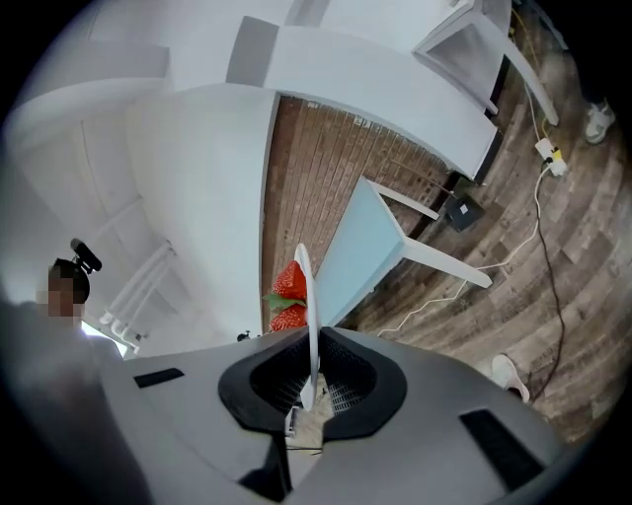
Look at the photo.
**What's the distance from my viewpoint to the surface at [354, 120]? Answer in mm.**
It's about 715 mm away.

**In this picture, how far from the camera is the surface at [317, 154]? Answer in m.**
Maybe 0.886 m.

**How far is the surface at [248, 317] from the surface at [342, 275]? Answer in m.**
2.811 m

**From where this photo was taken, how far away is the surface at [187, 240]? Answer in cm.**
The surface at [187, 240] sits about 145.0 cm away.

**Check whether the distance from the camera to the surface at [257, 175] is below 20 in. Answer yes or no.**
No

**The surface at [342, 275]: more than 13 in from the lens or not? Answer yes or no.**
Yes

